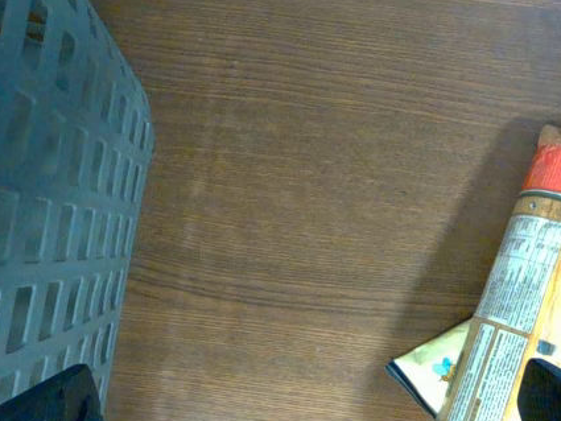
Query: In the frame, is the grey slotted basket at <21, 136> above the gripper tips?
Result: Yes.
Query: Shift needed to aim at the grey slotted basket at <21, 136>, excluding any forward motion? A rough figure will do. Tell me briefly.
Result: 12 cm left and 3 cm up, roughly.
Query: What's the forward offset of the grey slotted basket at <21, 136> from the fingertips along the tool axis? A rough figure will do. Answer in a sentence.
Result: That'd be 11 cm.
